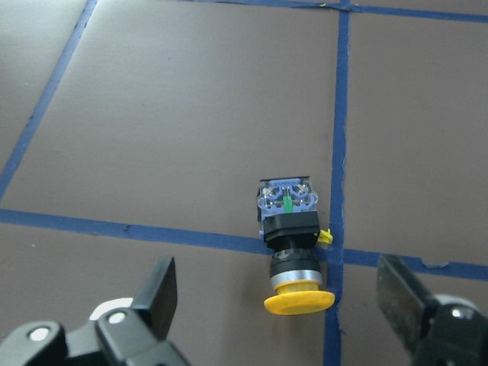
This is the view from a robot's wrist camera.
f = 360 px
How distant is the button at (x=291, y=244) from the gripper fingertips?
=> 2.0 inches.
